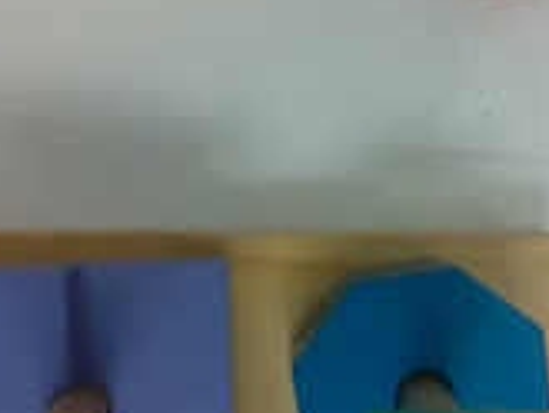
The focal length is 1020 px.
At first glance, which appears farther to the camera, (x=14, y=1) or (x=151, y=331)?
(x=14, y=1)

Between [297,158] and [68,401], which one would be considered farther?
[297,158]

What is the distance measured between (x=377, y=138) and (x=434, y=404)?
0.10 m

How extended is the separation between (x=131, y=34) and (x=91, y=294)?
87mm

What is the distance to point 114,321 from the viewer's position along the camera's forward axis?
0.881ft

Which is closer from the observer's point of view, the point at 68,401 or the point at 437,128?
the point at 68,401

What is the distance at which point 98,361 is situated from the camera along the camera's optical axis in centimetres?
26.8

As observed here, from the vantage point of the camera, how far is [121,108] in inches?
12.39

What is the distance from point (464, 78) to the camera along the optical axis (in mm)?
314

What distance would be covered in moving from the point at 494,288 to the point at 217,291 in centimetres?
8.7

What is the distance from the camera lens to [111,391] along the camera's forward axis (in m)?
0.27

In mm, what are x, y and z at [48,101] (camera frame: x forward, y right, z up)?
(315, -68, 31)

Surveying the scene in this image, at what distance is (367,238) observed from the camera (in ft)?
0.99

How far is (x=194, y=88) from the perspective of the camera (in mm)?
314

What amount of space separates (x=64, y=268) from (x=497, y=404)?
0.12 metres

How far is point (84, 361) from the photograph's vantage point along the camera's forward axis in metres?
0.27

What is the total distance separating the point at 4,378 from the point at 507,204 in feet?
0.51

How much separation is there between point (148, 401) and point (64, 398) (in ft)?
0.08

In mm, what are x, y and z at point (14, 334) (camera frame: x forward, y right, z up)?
(260, -65, -32)

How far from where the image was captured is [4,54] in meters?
0.31

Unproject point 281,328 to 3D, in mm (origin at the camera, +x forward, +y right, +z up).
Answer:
(299, 2, -36)
